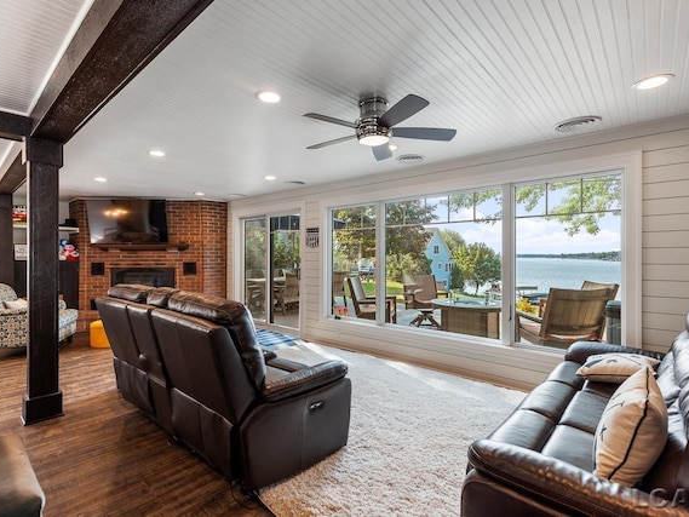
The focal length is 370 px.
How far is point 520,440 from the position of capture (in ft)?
5.50

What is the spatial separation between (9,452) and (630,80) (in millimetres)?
3738

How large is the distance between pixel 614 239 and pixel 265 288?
17.0ft

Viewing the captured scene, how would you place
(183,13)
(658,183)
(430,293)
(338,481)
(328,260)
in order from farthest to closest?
1. (328,260)
2. (430,293)
3. (658,183)
4. (338,481)
5. (183,13)

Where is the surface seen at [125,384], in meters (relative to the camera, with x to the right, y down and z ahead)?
(-1.86, 1.07, 3.07)

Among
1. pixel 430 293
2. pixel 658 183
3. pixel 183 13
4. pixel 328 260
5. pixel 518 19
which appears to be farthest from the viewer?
pixel 328 260

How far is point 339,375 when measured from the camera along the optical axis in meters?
2.39

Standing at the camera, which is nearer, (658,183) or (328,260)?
(658,183)

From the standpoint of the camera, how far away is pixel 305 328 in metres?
5.89

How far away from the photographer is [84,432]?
269cm

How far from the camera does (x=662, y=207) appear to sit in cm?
309

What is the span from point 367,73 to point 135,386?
288 centimetres

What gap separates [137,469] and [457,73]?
3143 millimetres

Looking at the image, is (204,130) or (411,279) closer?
(204,130)

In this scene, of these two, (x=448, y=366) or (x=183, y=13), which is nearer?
(x=183, y=13)

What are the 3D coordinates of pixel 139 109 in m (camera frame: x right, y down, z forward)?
(-1.52, -1.11, 2.69)

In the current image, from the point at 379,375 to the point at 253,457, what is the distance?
2.27 meters

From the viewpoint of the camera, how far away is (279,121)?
297 cm

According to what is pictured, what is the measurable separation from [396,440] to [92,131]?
3550mm

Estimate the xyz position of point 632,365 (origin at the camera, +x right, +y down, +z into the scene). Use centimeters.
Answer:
(178, 66, 235)

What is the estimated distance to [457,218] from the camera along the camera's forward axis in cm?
451

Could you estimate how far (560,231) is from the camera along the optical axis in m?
3.77

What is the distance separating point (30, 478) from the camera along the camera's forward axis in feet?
3.95
